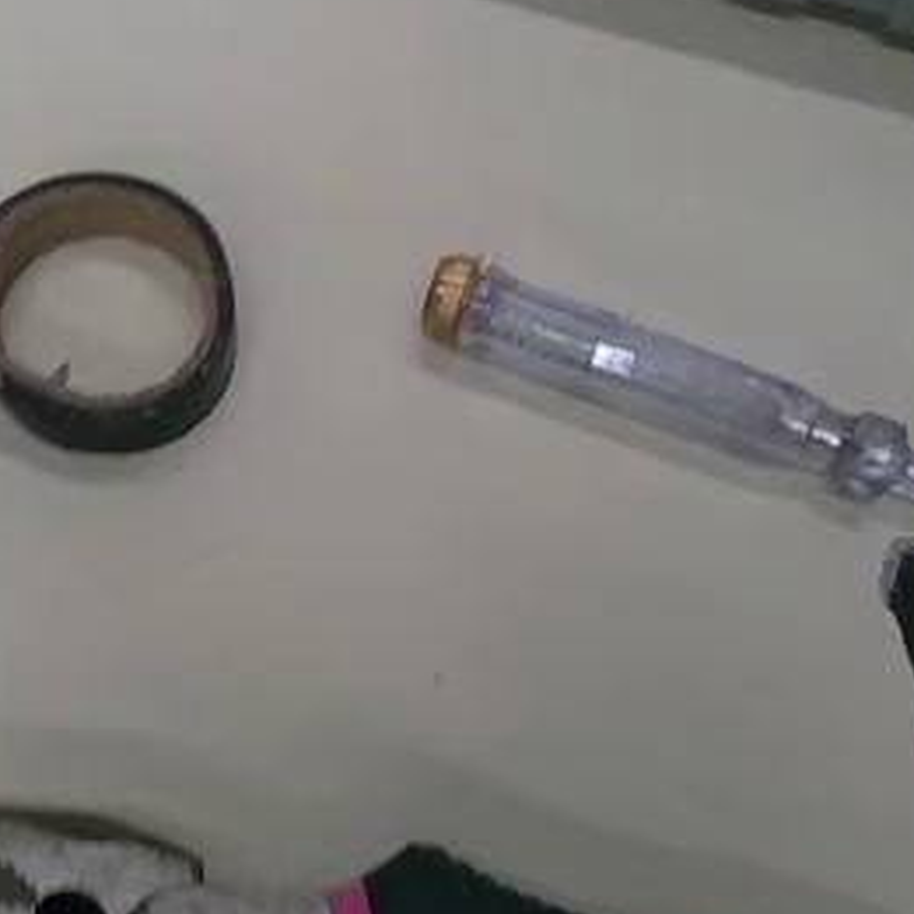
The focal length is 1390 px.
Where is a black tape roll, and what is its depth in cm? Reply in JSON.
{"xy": [78, 204], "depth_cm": 20.7}
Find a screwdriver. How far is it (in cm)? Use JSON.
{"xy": [618, 362], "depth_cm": 20.1}
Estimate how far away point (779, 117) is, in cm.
21.7
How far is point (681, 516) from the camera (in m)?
0.194
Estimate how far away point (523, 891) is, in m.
0.177
